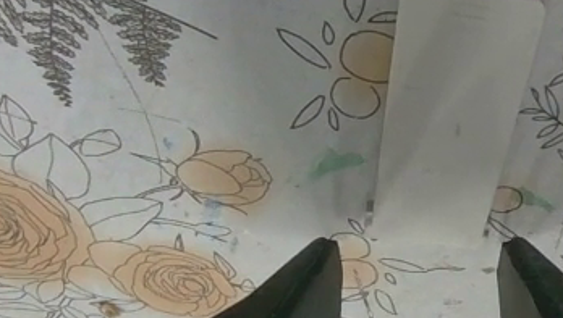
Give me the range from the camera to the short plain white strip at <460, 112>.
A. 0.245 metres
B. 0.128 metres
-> B
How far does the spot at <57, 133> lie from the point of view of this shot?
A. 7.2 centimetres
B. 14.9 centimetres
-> B
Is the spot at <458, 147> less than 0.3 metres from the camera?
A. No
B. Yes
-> B
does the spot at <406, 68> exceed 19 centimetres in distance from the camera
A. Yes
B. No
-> B
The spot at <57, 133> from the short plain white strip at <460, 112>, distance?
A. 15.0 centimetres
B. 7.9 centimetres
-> B
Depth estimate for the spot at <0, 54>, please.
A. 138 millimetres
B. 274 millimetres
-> A
